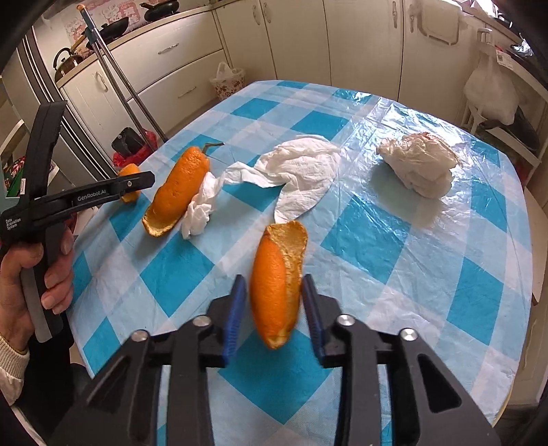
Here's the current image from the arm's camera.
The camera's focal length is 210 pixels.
which is deeper the surface at [316, 373] or the surface at [261, 86]
Format: JSON
=> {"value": "surface at [261, 86]"}
I'd like to know which is nearer the camera: the surface at [360, 225] or the surface at [359, 340]. Format: JSON
=> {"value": "surface at [359, 340]"}
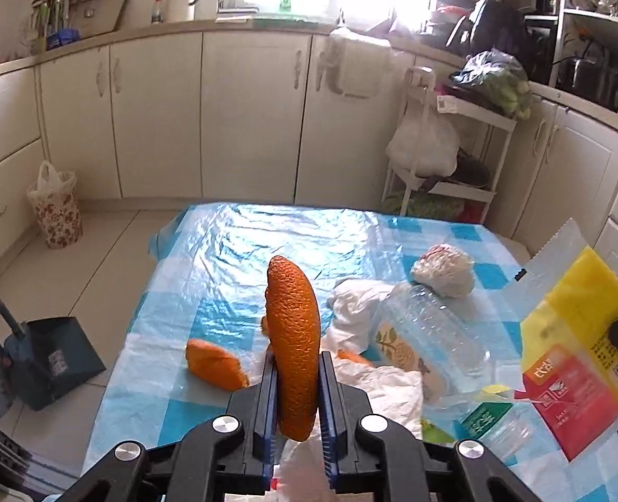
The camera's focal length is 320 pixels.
which is deeper the surface at [178, 378] or the surface at [289, 178]
Format: JSON
=> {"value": "surface at [289, 178]"}
I'd like to know which is nearer the camera: the surface at [440, 219] or the surface at [357, 199]. Format: JSON
=> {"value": "surface at [440, 219]"}
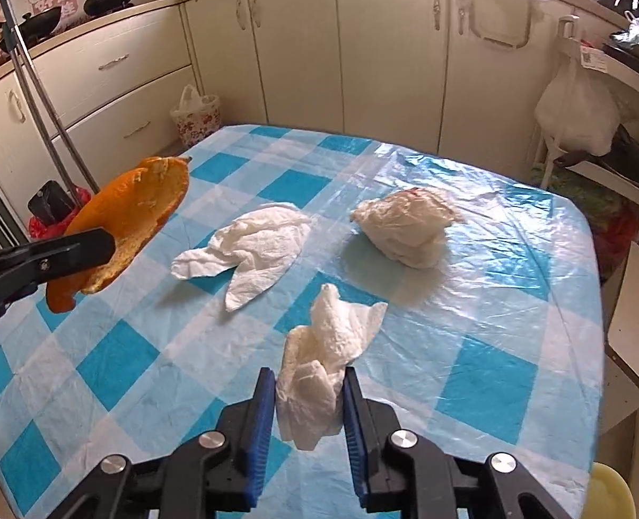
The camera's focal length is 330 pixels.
which is deeper the surface at [535, 138] or the surface at [66, 301]
Format: JSON
=> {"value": "surface at [535, 138]"}
I'd like to know which is nearer the camera: the surface at [274, 154] or the surface at [500, 182]. Format: JSON
=> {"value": "surface at [500, 182]"}
